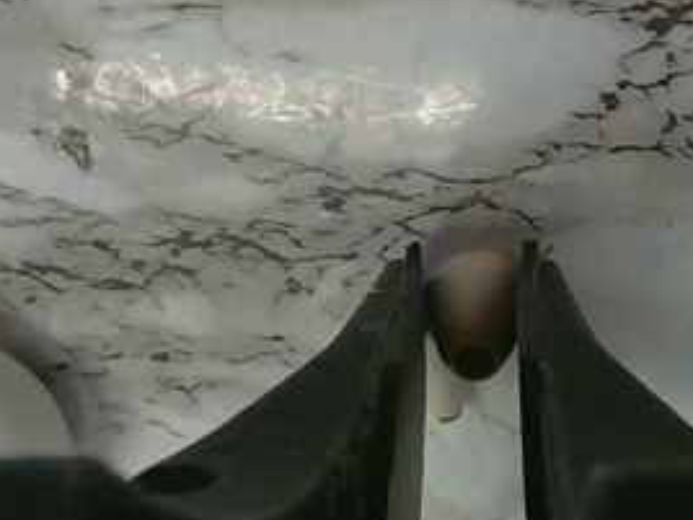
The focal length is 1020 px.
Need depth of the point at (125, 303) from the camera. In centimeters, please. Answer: 17.7
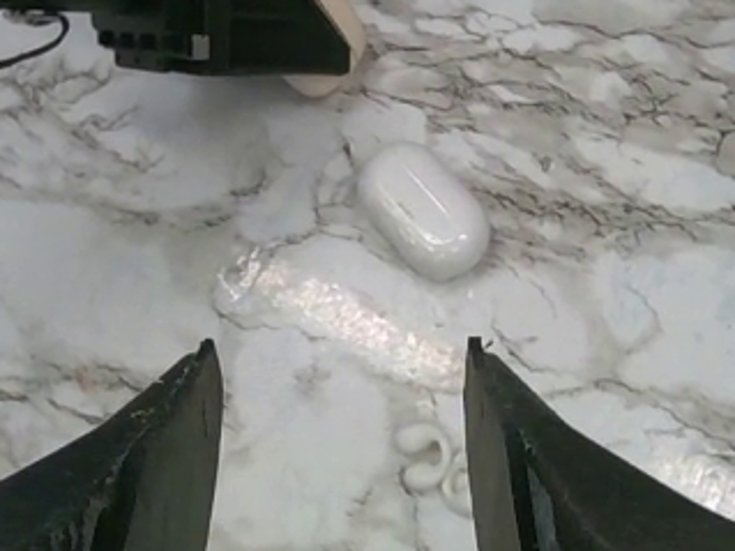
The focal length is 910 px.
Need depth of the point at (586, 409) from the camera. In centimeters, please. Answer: 37.3
